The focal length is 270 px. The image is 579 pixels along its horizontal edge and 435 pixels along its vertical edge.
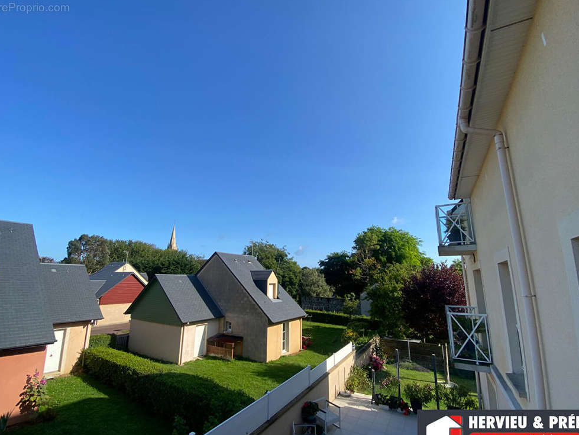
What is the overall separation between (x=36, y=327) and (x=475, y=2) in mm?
14121

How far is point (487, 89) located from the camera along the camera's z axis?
362 cm

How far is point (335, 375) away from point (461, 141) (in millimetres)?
10785

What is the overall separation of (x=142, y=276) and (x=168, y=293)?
942 inches

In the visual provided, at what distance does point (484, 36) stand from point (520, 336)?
165 inches

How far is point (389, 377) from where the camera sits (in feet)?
46.2

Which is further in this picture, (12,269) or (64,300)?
(64,300)

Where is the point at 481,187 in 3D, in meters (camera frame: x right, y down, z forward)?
(4.42, -0.68, 6.38)

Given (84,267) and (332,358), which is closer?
(332,358)

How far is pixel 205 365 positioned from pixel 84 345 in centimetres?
642

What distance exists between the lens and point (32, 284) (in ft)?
34.5

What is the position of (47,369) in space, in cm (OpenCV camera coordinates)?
(-1147, 719, 1220)

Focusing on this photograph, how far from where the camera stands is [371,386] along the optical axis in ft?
44.5

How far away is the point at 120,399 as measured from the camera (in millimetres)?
10495

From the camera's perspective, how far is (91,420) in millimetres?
8774

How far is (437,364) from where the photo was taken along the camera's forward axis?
1719cm

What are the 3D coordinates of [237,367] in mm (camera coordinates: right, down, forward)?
(-2845, 8152, 14278)

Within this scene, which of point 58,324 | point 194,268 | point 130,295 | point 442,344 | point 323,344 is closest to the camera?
point 58,324

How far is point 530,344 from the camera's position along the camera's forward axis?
133 inches

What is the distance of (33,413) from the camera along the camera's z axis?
8.73 meters

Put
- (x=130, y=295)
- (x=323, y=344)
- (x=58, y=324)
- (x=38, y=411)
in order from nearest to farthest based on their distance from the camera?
1. (x=38, y=411)
2. (x=58, y=324)
3. (x=323, y=344)
4. (x=130, y=295)

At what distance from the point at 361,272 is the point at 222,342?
2579 cm
